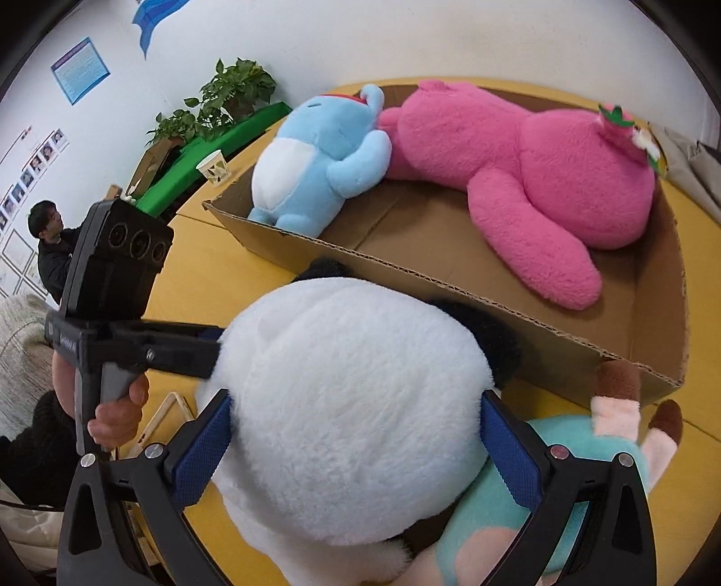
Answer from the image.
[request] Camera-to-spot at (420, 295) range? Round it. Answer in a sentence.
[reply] The camera is separated from the spot at (420, 295) by 15 centimeters.
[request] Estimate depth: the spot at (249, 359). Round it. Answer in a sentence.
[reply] Relative to the camera, the spot at (249, 359) sits at a depth of 10 centimeters.
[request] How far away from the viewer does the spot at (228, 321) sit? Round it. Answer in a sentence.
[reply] The spot at (228, 321) appears at a camera distance of 28 centimeters.
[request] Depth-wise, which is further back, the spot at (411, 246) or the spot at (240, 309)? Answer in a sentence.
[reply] Seen from the camera, of the spot at (411, 246) and the spot at (240, 309) the further one is the spot at (240, 309).
